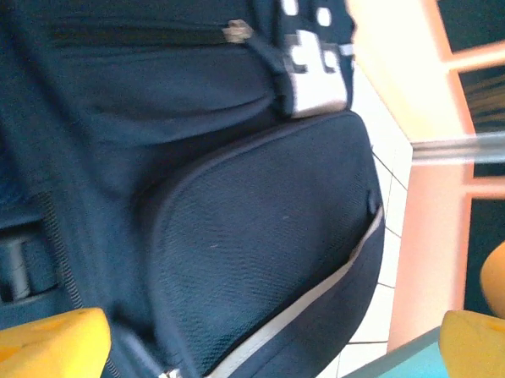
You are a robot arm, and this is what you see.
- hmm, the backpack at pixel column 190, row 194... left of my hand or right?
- Left
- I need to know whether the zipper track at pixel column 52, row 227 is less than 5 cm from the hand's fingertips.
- No
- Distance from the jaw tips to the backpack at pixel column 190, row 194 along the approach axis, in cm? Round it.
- 7 cm
